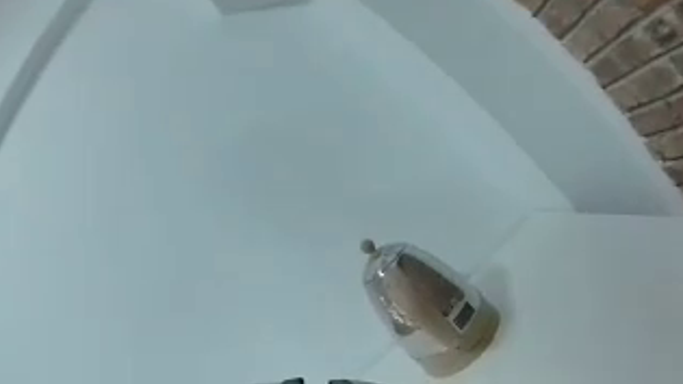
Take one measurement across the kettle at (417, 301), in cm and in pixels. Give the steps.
Physical size ≈ 12.2 cm
Edge pixels: (391, 328), (449, 270)
Size in the image = sqrt((449 - 391)^2 + (328 - 270)^2) = 82 px
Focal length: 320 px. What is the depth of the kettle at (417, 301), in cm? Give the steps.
Depth = focal length * physical size / size in the image = 320 * 12.2 / 82 = 47.6 cm
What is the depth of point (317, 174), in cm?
71.3
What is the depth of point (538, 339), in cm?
35.6
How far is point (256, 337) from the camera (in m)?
0.76
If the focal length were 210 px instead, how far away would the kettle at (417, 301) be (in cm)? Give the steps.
Depth = focal length * physical size / size in the image = 210 * 12.2 / 82 = 31.2 cm
